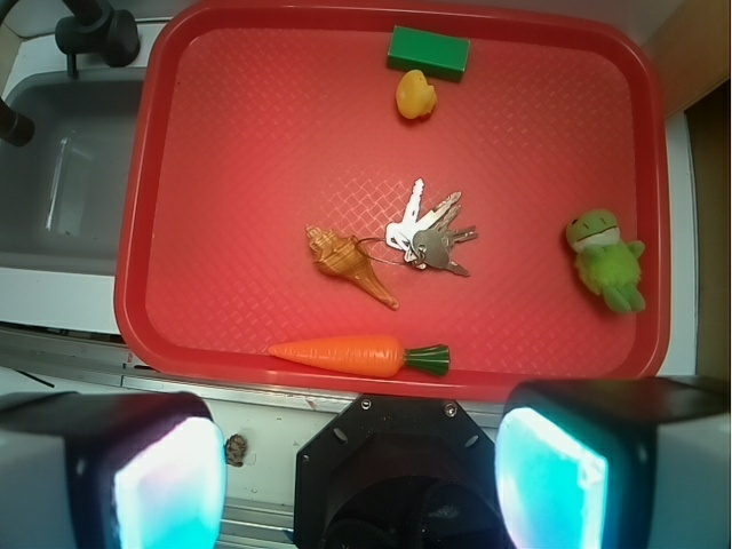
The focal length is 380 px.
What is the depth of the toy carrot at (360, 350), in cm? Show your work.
True size ≈ 2.6 cm
Edges: (360, 336), (360, 374)
Size in pixels = 374 − 336 = 38 px
Depth = focal length × true size / size in pixels = 380 × 2.6 / 38 = 26.0 cm
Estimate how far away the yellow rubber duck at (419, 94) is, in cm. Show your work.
True size ≈ 3.0 cm
Edges: (396, 94), (436, 94)
Size in pixels = 436 − 396 = 40 px
Depth = focal length × true size / size in pixels = 380 × 3.0 / 40 = 28.5 cm
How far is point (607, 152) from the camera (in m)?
0.286
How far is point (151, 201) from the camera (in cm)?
29.4
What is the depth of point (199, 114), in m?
0.301
